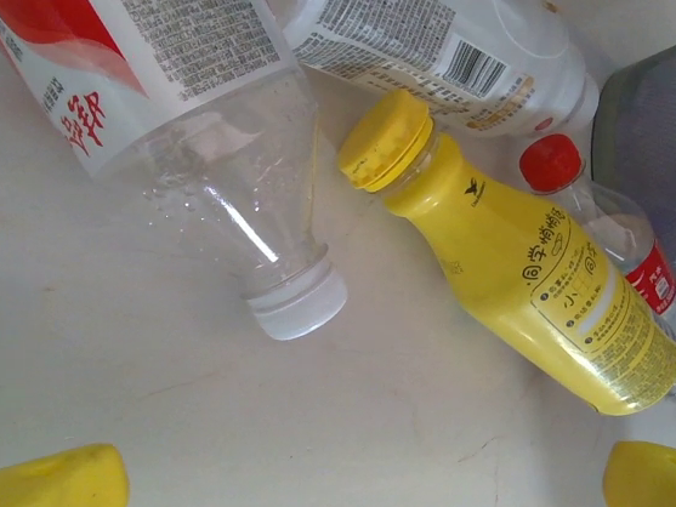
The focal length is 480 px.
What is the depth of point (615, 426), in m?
0.38
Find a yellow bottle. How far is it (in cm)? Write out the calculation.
Pixel: (526, 279)
Edge pixels: (463, 306), (561, 209)
Size in the image = √((561 − 463)² + (306 − 209)²) = 138 px
True size ≈ 6.2 cm
Distance from the camera = focal length × true size / size in the image = 480 × 6.2 / 138 = 21.6 cm
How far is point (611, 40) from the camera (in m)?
0.40
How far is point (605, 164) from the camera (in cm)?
36.1
